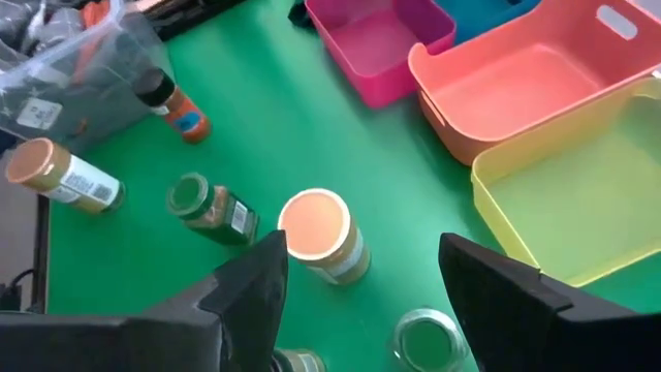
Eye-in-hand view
Swiping on a touchscreen showing this image from the tan-topped jar located at x=44, y=168 straight over to the green-lidded jar located at x=214, y=213, would the swipe go right or left?
Answer: right
Working rightmost-first in the camera view, which should be grasped before the other, the tan-topped jar located at x=44, y=168 or the green-lidded jar located at x=214, y=213?
Answer: the green-lidded jar
